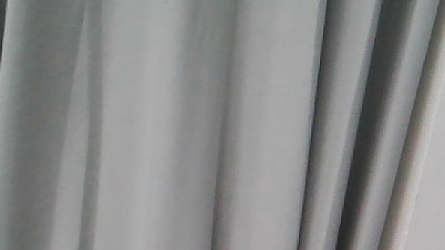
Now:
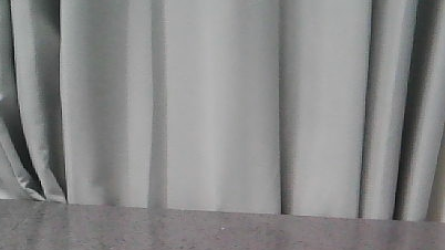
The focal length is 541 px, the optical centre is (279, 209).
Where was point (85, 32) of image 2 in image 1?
[16, 171]
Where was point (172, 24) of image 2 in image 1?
[109, 165]
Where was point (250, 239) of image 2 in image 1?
out of view
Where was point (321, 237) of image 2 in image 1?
out of view
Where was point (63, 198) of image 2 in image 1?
out of view
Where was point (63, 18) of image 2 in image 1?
out of view
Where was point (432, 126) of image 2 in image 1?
out of view
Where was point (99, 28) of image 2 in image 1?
[31, 166]
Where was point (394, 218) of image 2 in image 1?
out of view
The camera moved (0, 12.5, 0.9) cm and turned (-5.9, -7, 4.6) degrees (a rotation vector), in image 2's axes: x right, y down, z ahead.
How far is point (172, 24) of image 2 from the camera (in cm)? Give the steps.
Same point in image 1: (109, 165)
Lens distortion: small
Without the rotation = (109, 165) rotated by (5.9, 7, -4.6) degrees = (173, 121)
Shift in y = 121 − 24 = 97 px
Pixels from centre = 121 − 209 = -88 px
Depth = (focal length × move down − pixels from centre × move ahead) ÷ shift = (541 × 12.5 − (-88) × 0.9) ÷ 97 = (6762.5 − (-79.2)) ÷ 97 = 6841.7 ÷ 97 = 70.5 cm
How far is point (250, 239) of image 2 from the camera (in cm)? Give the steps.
Same point in image 1: out of view, so can't triangulate
Estimated depth ≈ 67.0 cm
